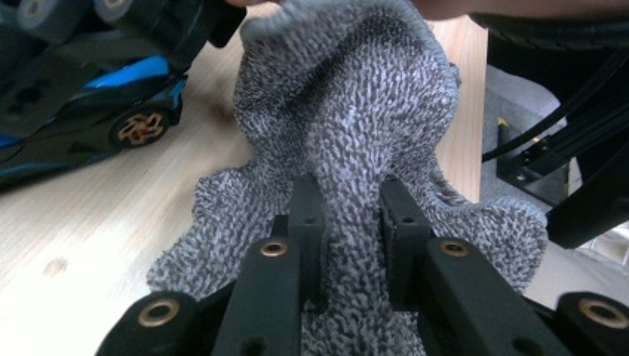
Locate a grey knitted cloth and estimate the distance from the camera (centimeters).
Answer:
[356, 134], 8.2 centimeters

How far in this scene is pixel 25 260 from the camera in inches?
4.07

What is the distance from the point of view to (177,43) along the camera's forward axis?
0.07 m

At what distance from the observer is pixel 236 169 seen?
12.3 cm

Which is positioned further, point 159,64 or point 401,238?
point 159,64

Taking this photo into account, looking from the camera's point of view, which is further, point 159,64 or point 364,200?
point 159,64

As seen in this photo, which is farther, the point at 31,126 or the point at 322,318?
the point at 31,126

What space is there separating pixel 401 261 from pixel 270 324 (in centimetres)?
3.2

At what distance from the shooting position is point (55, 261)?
0.347 feet

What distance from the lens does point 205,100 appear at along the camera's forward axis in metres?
0.16

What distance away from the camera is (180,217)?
0.411 feet

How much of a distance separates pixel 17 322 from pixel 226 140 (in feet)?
0.31

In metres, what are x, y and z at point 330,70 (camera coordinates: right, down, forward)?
(0.004, -0.031, 0.091)

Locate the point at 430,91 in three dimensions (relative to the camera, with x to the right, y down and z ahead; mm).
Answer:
(31, -23, 85)

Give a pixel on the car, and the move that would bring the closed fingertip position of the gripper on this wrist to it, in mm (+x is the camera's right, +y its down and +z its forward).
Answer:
(95,126), offset (-86, -25, -2)

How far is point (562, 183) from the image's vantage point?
47.63 inches

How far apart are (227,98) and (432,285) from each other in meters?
0.13

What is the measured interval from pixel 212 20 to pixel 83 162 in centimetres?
8.2

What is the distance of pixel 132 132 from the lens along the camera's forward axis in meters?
0.12
